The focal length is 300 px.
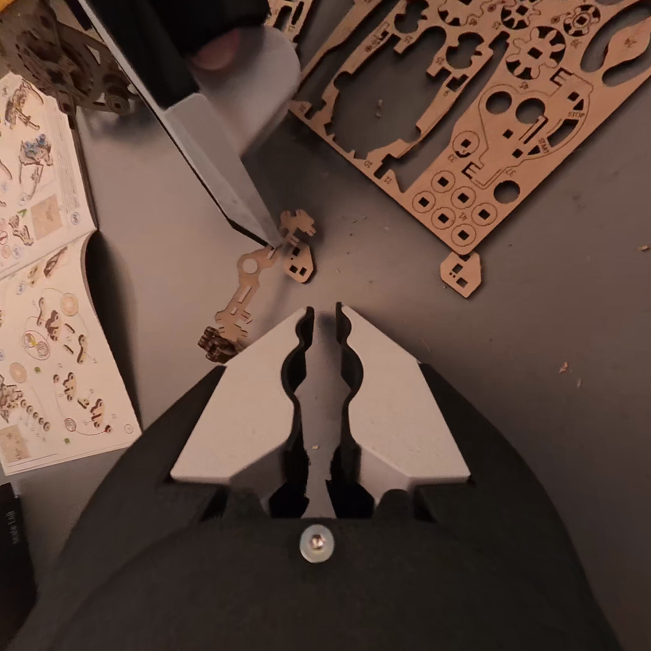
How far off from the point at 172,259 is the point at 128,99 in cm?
10.0

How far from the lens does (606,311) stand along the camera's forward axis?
12.5 centimetres

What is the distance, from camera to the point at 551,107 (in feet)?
0.428

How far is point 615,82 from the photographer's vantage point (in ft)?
0.418

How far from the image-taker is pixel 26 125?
0.766 ft

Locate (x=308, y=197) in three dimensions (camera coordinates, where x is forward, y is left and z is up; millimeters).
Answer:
(166, 9, 69)

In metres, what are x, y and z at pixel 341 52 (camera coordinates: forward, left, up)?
(0.163, -0.008, 0.143)

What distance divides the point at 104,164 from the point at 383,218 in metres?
0.199

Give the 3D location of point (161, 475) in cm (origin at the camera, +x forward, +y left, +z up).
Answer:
(6.4, 3.5, -3.2)

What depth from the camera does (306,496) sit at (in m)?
0.158

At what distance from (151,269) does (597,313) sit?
9.45 inches

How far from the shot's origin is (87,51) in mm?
175

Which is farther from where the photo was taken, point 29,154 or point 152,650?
point 29,154

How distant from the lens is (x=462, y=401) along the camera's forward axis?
81 mm

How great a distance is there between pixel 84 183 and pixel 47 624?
10.02 inches

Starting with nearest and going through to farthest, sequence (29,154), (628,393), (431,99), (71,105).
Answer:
(628,393), (431,99), (71,105), (29,154)

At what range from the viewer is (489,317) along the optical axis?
137mm

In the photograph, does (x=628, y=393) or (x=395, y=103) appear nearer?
(x=628, y=393)

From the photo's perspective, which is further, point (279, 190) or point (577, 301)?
point (279, 190)

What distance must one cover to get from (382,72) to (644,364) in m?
0.179

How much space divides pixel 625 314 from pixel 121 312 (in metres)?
0.272

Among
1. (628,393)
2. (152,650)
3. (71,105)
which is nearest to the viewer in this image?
(152,650)

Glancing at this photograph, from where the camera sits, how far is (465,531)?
0.176 feet
